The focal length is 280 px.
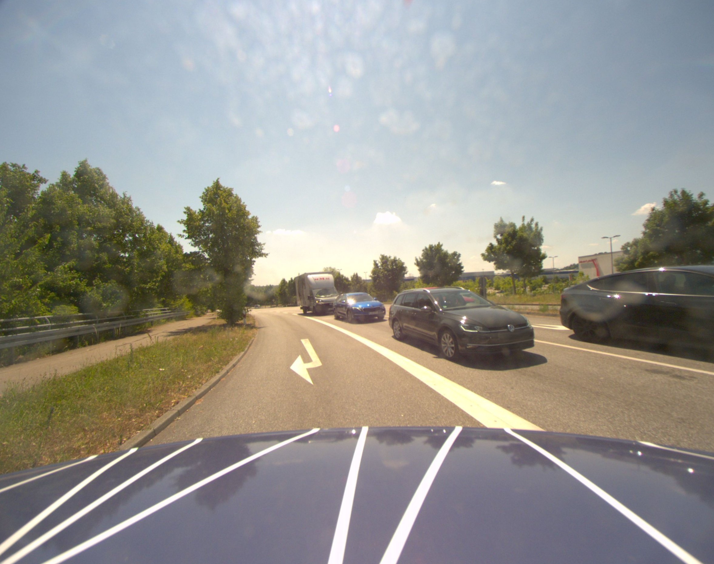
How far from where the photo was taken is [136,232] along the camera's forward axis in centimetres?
1470

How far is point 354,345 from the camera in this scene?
8.44 meters

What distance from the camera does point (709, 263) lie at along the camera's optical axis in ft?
66.0

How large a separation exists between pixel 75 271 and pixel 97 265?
0.73 meters

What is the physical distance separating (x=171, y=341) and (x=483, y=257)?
28.1 metres

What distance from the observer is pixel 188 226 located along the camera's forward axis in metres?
15.1

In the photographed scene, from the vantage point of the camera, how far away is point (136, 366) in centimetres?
628

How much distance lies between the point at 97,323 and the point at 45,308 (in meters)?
1.87

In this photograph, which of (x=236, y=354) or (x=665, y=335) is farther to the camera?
(x=236, y=354)

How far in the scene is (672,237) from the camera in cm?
2063

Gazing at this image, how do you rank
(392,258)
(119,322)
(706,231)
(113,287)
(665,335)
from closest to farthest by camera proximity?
(665,335)
(113,287)
(119,322)
(706,231)
(392,258)

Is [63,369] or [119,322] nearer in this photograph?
[63,369]

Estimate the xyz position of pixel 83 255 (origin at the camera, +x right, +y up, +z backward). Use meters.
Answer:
(-11.53, 1.11, -12.12)

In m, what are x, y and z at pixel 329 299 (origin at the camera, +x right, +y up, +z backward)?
(-1.96, -1.29, -20.08)

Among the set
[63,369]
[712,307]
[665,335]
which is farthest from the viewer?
[63,369]

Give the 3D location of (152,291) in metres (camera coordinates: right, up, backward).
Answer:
(-11.02, -0.54, -15.36)

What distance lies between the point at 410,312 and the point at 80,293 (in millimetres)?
12256

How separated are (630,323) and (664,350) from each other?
2.10ft

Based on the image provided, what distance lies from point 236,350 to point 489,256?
26.8 metres

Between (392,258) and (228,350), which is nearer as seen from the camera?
(228,350)

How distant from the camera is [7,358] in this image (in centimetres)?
749

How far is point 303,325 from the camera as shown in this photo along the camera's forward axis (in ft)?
50.5

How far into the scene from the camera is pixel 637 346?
17.1 feet
